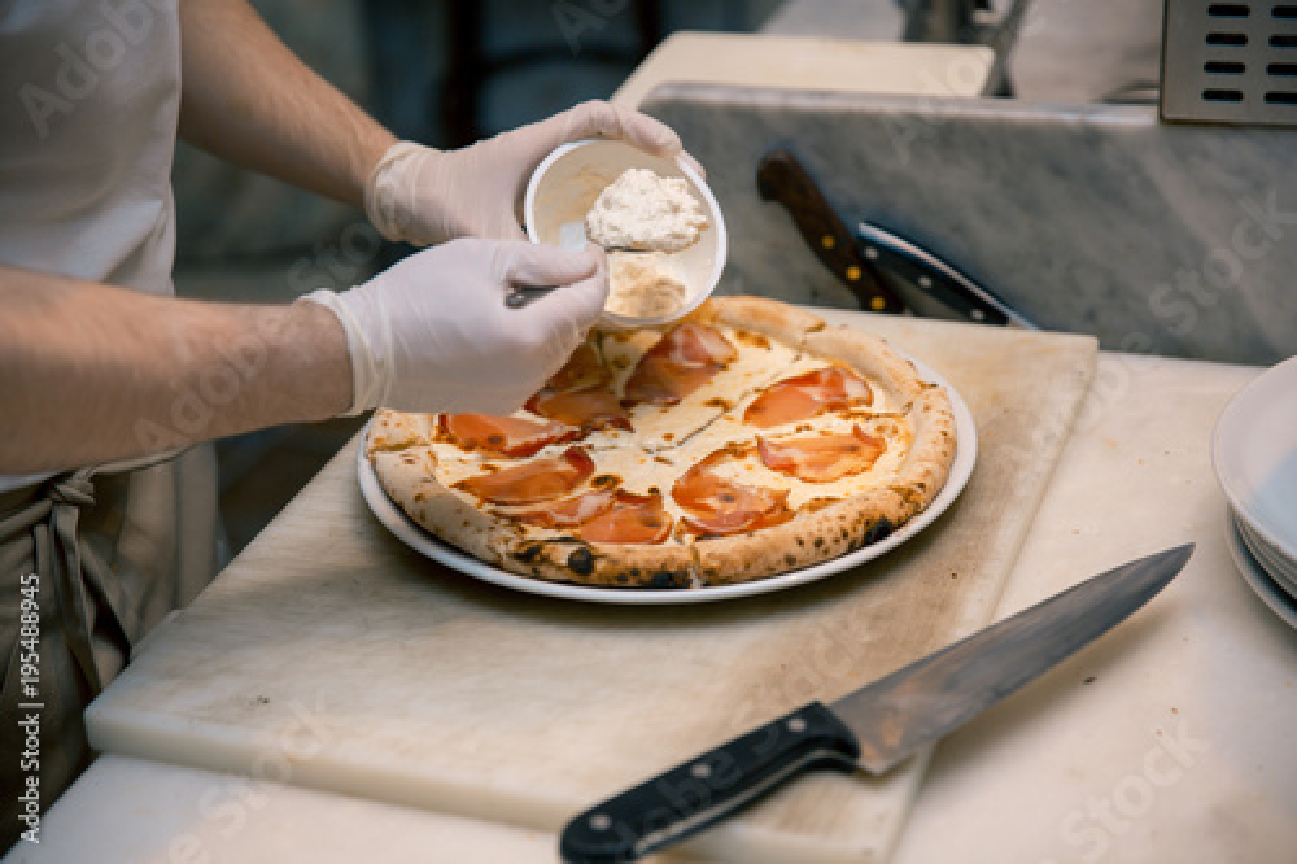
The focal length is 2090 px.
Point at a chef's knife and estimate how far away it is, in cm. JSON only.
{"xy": [867, 717], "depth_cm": 95.1}
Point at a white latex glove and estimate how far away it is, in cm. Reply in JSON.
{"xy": [491, 175], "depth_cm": 123.3}
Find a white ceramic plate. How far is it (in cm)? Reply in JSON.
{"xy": [673, 595], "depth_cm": 103.9}
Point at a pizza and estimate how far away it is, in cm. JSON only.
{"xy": [683, 452], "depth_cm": 118.8}
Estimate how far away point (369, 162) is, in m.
1.284
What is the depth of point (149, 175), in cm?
117.3
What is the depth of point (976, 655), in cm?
97.8
